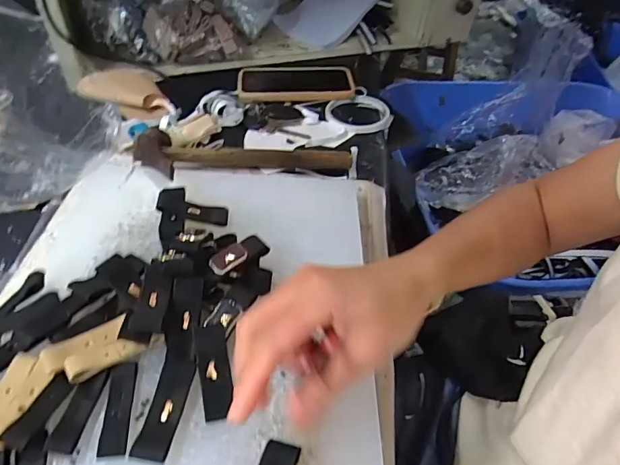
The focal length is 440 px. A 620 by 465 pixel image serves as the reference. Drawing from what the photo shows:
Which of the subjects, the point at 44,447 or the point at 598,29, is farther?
the point at 598,29

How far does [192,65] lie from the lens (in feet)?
2.088

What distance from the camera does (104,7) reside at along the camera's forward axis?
0.604 metres

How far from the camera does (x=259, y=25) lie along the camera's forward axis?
0.657 metres

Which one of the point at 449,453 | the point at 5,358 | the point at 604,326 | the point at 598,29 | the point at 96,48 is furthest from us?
the point at 598,29

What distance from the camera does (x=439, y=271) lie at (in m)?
0.282

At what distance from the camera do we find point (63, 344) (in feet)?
0.947

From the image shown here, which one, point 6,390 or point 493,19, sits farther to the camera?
point 493,19

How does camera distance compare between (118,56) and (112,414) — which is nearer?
(112,414)

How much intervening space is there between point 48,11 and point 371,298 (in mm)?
523

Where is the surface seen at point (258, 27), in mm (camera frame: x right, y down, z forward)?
(-78, -310, 660)

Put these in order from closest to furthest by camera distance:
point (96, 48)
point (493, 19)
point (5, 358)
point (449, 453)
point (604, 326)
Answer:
1. point (604, 326)
2. point (5, 358)
3. point (449, 453)
4. point (96, 48)
5. point (493, 19)

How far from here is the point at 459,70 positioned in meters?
2.098

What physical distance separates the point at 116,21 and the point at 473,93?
0.669 metres

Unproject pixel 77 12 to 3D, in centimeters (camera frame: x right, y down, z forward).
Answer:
(-31.7, -30.1, 59.5)

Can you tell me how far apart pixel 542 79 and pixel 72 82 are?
762mm

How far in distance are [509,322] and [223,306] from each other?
12.17 inches

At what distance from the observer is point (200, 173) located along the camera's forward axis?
0.433 m

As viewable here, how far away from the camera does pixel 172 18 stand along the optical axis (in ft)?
1.981

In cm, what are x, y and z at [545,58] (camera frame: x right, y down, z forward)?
(40.4, -29.7, 74.7)

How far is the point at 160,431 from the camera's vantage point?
0.263 m

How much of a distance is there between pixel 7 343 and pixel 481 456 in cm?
35.9

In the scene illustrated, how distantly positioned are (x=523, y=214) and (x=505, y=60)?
214.9 cm
